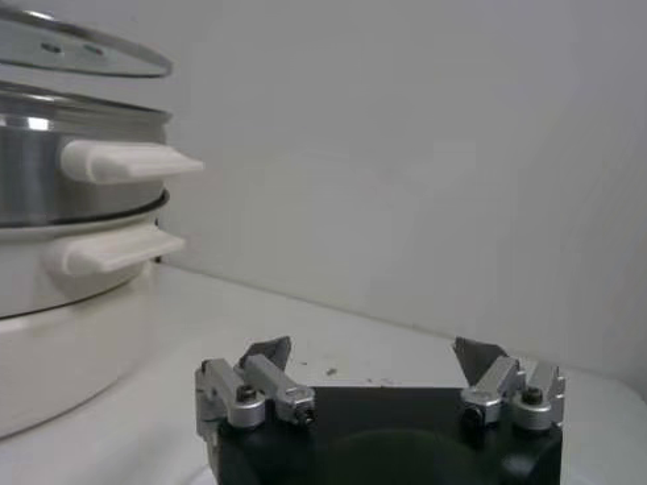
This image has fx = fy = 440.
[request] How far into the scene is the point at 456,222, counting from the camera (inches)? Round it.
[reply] 21
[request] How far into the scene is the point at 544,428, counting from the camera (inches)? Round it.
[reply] 6
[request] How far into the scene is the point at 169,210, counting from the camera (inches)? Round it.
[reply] 25
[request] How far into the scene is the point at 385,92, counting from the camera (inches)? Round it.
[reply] 21
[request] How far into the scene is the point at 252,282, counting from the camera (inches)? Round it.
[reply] 25
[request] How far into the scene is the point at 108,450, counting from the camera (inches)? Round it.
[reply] 12
